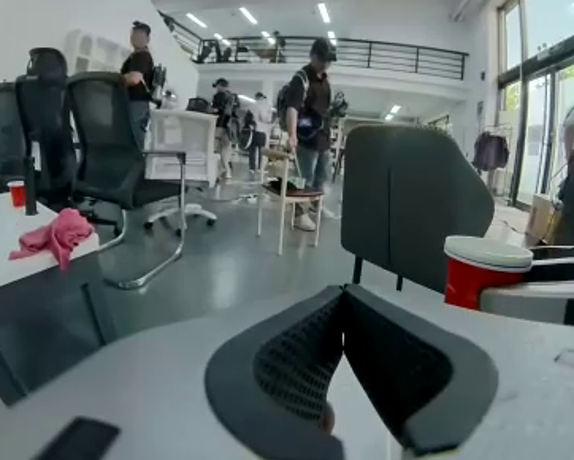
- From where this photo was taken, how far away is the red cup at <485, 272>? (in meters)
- 0.14 m
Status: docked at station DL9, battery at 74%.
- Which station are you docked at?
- I'm docked at station DL9.
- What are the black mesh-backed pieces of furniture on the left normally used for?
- Sitting on
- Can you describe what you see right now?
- My gripper is over a pale tabletop in a bright, open room with office chairs, red cups, a pink cloth and several people standing in the background.
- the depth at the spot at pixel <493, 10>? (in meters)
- 2.27 m
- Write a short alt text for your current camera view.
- A robot gripper above a table in a bright workspace with chairs and people beyond.
